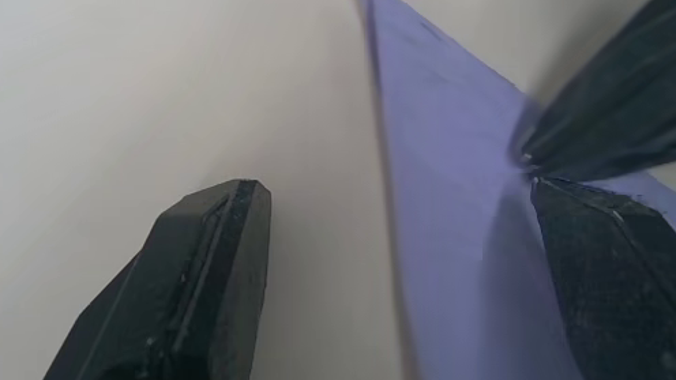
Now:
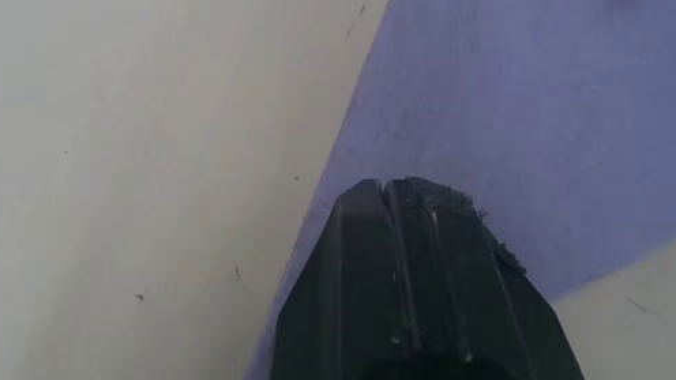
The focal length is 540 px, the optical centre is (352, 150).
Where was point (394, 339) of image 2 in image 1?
on the gripper
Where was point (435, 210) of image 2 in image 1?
on the gripper
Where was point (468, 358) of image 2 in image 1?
on the gripper
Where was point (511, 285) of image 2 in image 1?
on the gripper
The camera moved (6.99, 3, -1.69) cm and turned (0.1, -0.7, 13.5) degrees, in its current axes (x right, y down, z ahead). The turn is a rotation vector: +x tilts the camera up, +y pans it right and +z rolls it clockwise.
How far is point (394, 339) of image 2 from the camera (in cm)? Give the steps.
Same point in image 1: it moves with the camera, so can't triangulate
Depth ≈ 5.8 cm
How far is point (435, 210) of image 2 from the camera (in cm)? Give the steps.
Same point in image 1: it moves with the camera, so can't triangulate
Depth ≈ 7.5 cm
